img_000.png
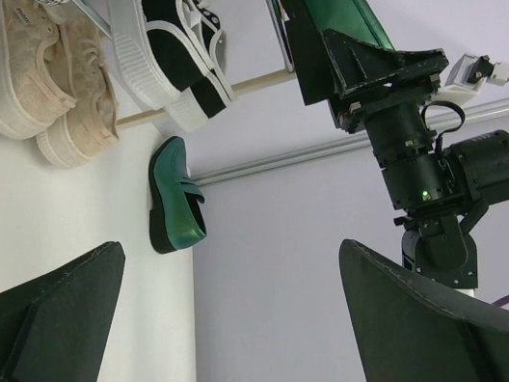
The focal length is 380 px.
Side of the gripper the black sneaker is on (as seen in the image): left
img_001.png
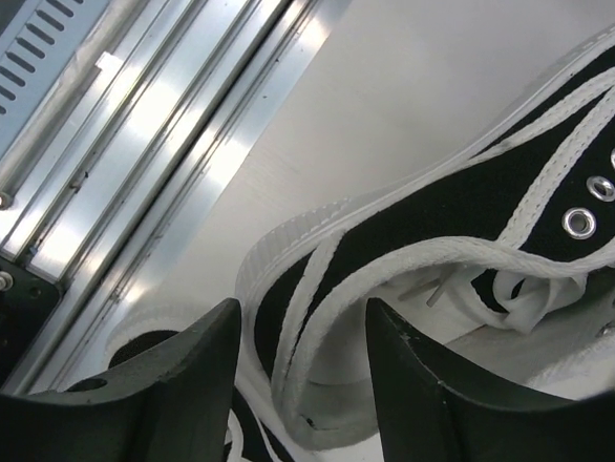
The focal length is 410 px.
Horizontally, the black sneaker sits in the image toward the right.
